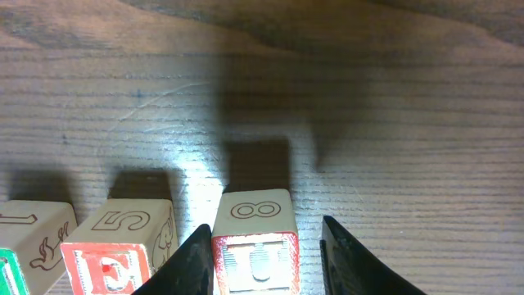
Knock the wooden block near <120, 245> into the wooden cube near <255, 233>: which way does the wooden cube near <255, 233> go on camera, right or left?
right

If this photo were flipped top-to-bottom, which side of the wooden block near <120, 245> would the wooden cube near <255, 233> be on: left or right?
right

